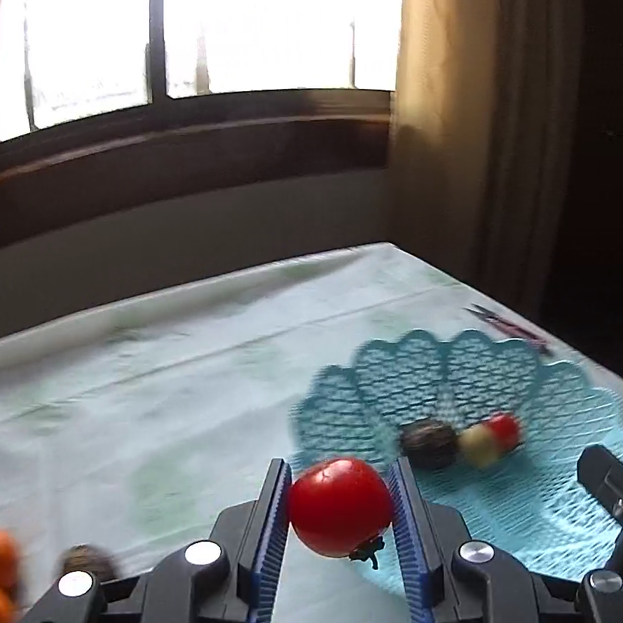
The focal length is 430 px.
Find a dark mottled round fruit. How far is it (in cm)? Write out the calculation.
Position in the image: (427, 441)
Endpoints: (399, 443), (457, 443)
Size in pixels = 457 − 399 = 58 px
Physical size ≈ 3.8 cm
Depth = focal length × physical size ÷ size in pixels = 430 × 3.8 ÷ 58 = 28.2 cm
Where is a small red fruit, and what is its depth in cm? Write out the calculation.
Position in the image: (342, 500)
Endpoints: (312, 467), (364, 543)
Size in pixels = √((364 − 312)² + (543 − 467)²) = 92 px
Physical size ≈ 2.4 cm
Depth = focal length × physical size ÷ size in pixels = 430 × 2.4 ÷ 92 = 11.2 cm
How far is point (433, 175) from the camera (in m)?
0.827
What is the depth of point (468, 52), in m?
0.635
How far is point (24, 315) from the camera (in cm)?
58.8
